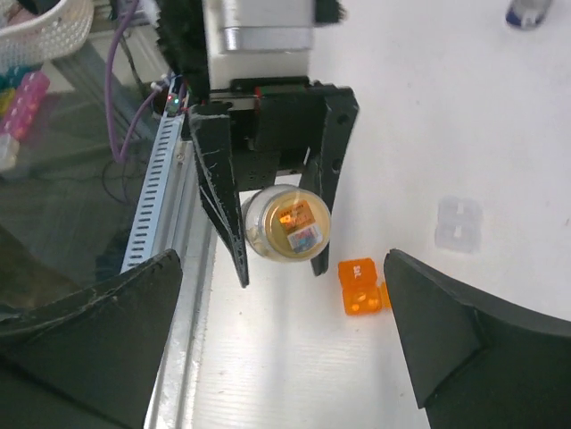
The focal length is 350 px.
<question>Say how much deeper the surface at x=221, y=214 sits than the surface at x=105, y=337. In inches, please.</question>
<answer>~5.7 inches</answer>
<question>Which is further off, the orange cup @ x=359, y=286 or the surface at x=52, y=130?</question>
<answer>The surface at x=52, y=130</answer>
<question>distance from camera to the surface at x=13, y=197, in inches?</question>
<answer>~21.5 inches</answer>
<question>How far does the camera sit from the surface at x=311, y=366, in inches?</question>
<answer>~14.3 inches</answer>
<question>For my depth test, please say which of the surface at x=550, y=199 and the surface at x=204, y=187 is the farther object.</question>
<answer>The surface at x=550, y=199</answer>
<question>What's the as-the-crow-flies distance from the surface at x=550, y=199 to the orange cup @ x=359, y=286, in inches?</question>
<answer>~9.9 inches</answer>
